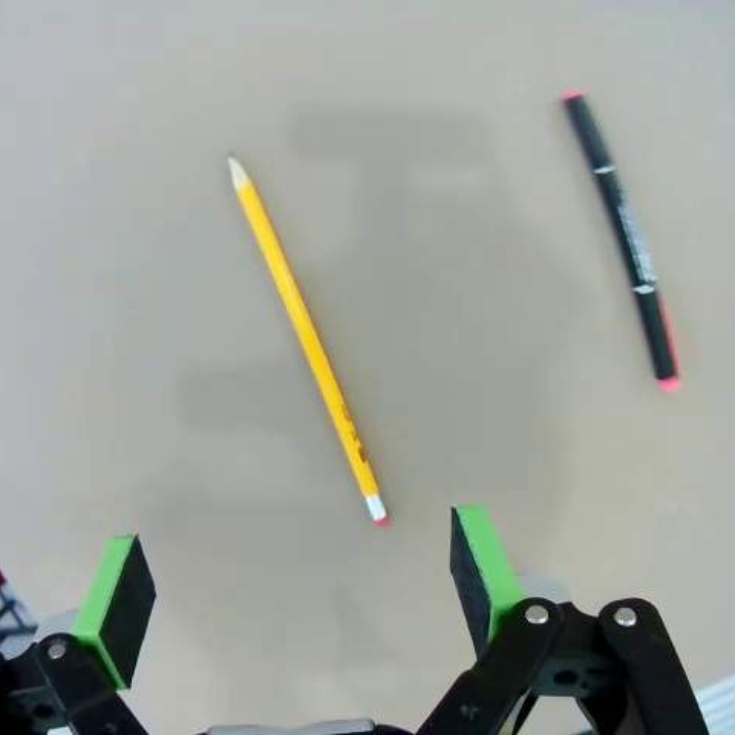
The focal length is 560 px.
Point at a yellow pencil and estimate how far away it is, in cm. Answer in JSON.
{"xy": [244, 184], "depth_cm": 22.9}
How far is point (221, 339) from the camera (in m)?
0.26
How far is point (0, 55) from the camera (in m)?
0.24
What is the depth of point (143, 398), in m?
0.28
